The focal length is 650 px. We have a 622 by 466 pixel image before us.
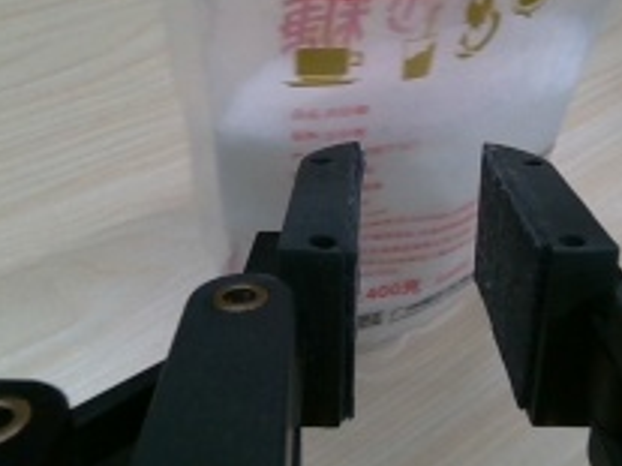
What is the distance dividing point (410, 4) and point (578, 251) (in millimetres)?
63

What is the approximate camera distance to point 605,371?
77mm

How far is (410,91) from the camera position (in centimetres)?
13.3

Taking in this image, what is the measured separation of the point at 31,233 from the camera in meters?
0.24

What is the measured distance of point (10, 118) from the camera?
27.6 cm

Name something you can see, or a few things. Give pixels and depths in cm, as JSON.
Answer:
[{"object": "pouch", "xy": [404, 7], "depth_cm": 11.9}]

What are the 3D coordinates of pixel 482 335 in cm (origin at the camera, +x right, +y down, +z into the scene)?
(5.9, 3.5, 21.9)

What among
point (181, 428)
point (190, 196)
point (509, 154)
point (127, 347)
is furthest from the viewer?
point (190, 196)

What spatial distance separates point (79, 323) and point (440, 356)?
0.12m

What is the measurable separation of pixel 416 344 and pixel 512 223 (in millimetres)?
133

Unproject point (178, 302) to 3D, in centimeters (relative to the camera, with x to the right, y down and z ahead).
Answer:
(-4.4, 2.3, 22.6)

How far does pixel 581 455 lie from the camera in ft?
0.64

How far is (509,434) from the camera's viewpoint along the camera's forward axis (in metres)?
0.20

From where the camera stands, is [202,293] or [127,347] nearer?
[202,293]

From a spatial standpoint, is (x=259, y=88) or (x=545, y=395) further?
(x=259, y=88)

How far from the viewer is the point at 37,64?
0.30m

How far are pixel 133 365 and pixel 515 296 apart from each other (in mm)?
152

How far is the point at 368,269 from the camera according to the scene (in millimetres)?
175
